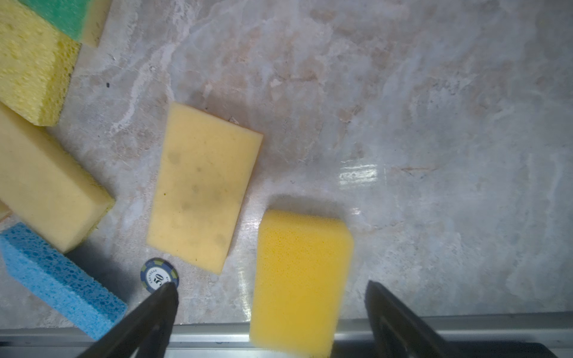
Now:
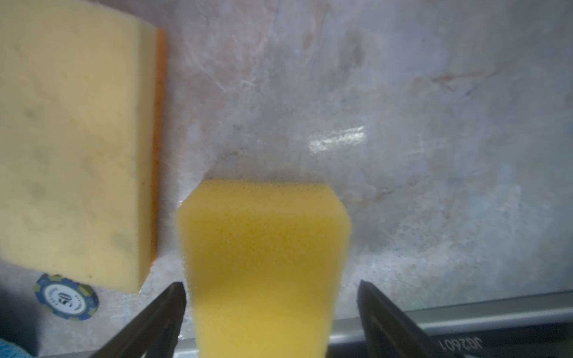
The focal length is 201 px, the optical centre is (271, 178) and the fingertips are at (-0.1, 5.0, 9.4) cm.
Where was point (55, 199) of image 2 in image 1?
[193, 211]
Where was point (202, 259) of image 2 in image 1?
[270, 252]
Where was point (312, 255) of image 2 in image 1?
[331, 257]
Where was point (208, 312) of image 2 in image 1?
[264, 292]
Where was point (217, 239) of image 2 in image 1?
[279, 243]
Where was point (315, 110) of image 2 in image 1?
[336, 178]
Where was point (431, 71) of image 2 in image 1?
[400, 165]
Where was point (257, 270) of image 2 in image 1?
[300, 263]
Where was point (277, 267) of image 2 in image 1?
[311, 262]
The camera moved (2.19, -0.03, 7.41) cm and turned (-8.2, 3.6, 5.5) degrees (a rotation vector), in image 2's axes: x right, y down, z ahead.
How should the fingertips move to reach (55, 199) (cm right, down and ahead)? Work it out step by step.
Match in image 1: (193, 211)
Lens distortion: small
Corrected for the turn = (193, 211) rotated by (8.2, -3.6, -5.5) degrees = (182, 190)
Disparity in x = 182 − 55 = 127 px
Pixels from centre = 182 − 271 = -89 px
Depth = (focal length × move right − pixels from centre × move ahead) / disparity = (201 × 2.19 − (-89) × 7.41) / 127 = (440.19 − (-659.49)) / 127 = 1099.68 / 127 = 8.7 cm
Right of the camera = (x − centre x) × depth / focal length = (55 − 271) × 8.7 / 201 = -9.3 cm
Down from the camera = (y − centre y) × depth / focal length = (199 − 178) × 8.7 / 201 = 0.9 cm
Offset = (right, down, depth) − fingertips = (-9.3, 0.9, 8.7) − (-0.1, 5.0, 9.4) = (-9.2, -4.1, -0.7) cm
Would closing now pinch that exact spot? no
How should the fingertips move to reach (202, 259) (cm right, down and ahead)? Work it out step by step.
Match in image 1: (270, 252)
Lens distortion: small
Corrected for the turn = (270, 252) rotated by (8.2, -3.6, -5.5) degrees = (263, 221)
Disparity in x = 263 − 202 = 61 px
Pixels from centre = 263 − 271 = -8 px
Depth = (focal length × move right − pixels from centre × move ahead) / disparity = (201 × 2.19 − (-8) × 7.41) / 61 = (440.19 − (-59.28)) / 61 = 499.47 / 61 = 8.2 cm
Right of the camera ≈ -2.8 cm
Down from the camera ≈ 3.1 cm
Offset = (right, down, depth) − fingertips = (-2.8, 3.1, 8.2) − (-0.1, 5.0, 9.4) = (-2.7, -1.9, -1.2) cm
Would closing now pinch that exact spot? no
